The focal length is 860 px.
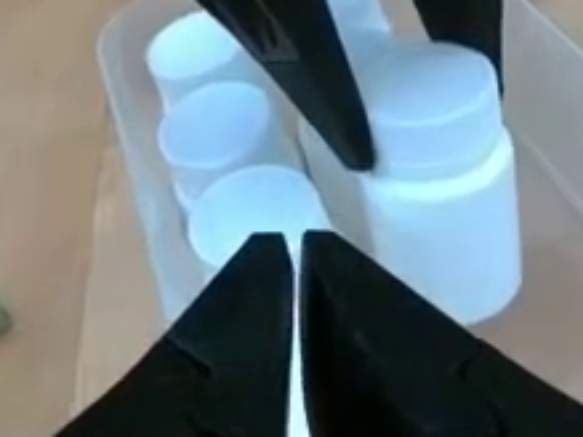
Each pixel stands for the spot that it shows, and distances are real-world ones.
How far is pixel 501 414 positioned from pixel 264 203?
164mm

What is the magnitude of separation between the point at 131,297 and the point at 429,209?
0.448 ft

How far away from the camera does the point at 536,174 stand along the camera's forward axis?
31.1 cm

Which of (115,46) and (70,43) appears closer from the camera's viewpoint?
(115,46)

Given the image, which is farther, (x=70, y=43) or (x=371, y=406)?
(x=70, y=43)

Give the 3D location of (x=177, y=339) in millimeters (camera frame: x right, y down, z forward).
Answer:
(-10, 10, 76)

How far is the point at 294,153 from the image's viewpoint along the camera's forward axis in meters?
0.26

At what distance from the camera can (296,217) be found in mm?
222

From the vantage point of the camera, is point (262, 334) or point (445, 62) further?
point (445, 62)

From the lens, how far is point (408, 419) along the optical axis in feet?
0.21

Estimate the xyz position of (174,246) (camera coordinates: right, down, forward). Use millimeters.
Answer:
(-35, 8, 252)

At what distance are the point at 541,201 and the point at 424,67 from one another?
0.10m

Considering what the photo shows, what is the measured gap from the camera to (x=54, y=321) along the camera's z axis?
317mm

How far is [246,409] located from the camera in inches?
2.55

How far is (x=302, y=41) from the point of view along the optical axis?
20.2 cm

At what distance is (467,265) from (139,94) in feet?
0.40

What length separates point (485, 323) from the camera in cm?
27.7

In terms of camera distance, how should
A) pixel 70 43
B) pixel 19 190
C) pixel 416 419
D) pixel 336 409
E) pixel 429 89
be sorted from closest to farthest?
1. pixel 416 419
2. pixel 336 409
3. pixel 429 89
4. pixel 19 190
5. pixel 70 43

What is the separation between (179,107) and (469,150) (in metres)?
0.09

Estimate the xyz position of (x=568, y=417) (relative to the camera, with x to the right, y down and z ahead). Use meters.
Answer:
(0.019, 0.014, 0.066)

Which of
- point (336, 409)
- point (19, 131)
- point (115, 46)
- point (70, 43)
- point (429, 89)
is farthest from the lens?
point (70, 43)

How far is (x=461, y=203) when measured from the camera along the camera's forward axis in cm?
22.0

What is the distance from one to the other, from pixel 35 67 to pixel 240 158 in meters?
0.23
